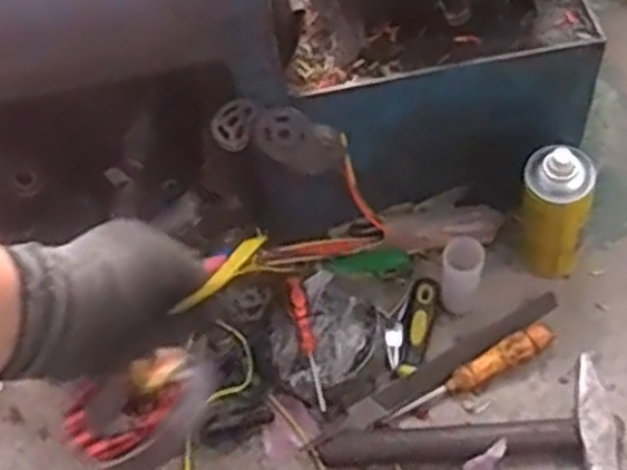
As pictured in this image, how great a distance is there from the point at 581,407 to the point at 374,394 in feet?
0.634

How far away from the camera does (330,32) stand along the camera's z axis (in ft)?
2.530

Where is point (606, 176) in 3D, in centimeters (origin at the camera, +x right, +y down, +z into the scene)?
(33.2, -6.6, 97.4)

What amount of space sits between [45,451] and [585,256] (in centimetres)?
58.4

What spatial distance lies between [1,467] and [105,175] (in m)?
0.300

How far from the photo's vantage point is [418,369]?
86.1 cm

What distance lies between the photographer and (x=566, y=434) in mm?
820

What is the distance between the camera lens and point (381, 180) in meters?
0.883

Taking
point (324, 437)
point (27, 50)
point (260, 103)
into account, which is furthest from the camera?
point (324, 437)

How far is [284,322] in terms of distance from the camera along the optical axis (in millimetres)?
862

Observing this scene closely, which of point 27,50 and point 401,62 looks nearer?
point 27,50

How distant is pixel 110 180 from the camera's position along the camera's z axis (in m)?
0.895

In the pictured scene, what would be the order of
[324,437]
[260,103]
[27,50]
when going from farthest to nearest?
1. [324,437]
2. [260,103]
3. [27,50]

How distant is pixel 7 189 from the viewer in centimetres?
90.1

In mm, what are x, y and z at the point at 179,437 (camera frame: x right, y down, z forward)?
(-95, 143, 639)

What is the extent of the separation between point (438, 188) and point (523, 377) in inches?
8.12

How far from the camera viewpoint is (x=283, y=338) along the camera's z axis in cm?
84.8

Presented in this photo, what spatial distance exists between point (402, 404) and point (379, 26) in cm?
36.3

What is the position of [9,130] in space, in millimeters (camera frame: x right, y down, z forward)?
(-312, -108, 898)

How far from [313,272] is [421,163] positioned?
161mm

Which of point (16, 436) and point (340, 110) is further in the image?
point (16, 436)

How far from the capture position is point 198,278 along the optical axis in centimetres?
54.3

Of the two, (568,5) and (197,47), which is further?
(568,5)
